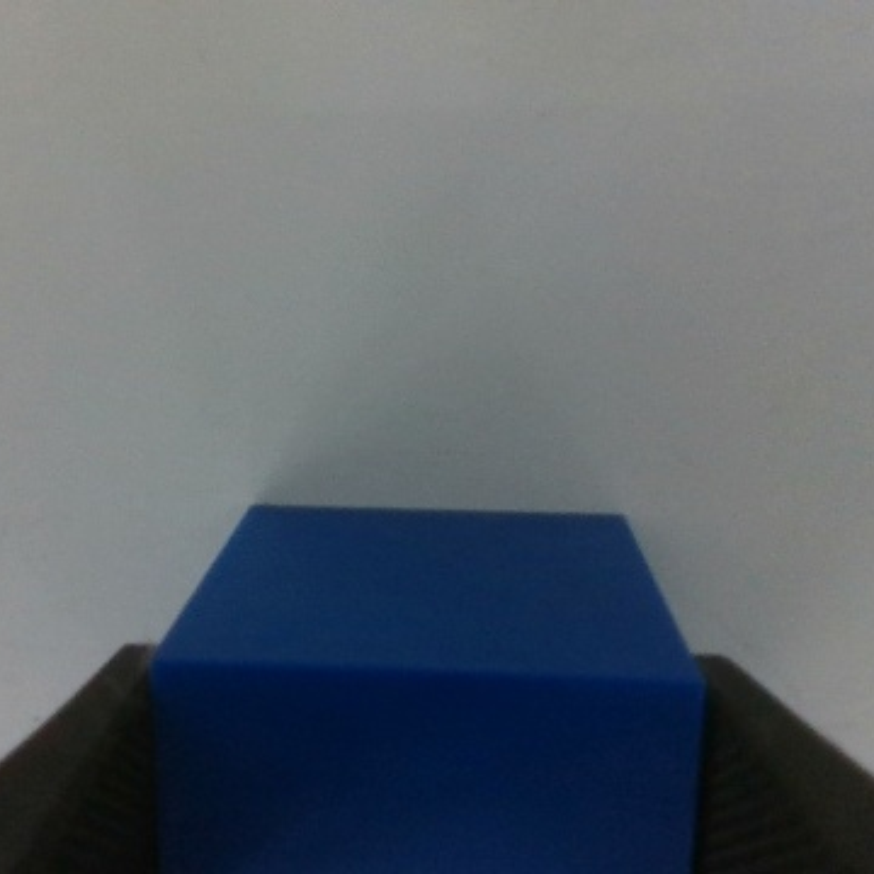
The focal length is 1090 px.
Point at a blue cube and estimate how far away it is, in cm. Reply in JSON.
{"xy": [426, 688], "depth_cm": 10.5}
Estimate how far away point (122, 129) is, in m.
0.15
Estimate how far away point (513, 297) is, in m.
0.15
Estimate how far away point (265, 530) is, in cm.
14.7
